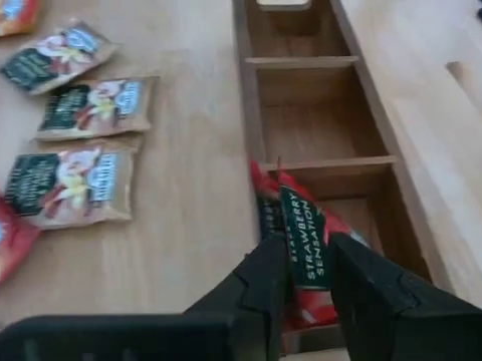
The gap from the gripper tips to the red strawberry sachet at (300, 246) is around 0.8 cm.
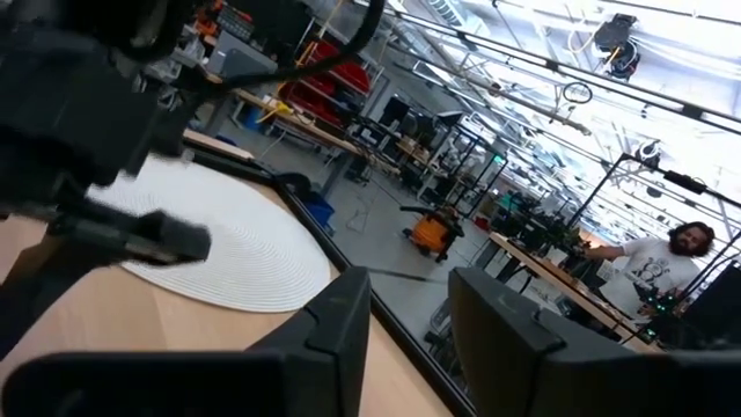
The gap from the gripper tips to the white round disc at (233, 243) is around 43.9 cm.
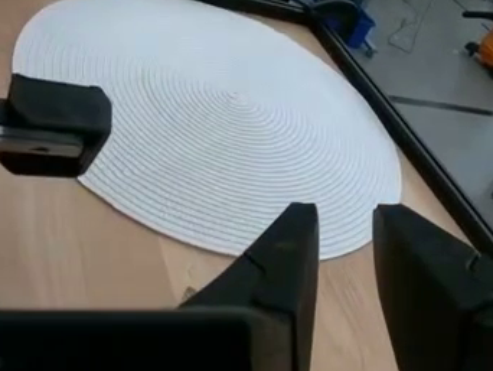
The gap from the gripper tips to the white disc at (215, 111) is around 32.4 cm.
